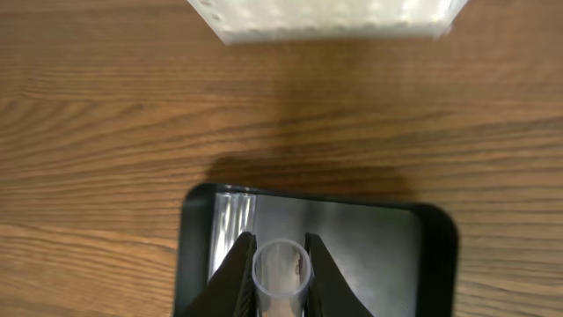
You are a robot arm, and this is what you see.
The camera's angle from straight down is 11°.
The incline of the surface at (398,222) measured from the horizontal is 2°.
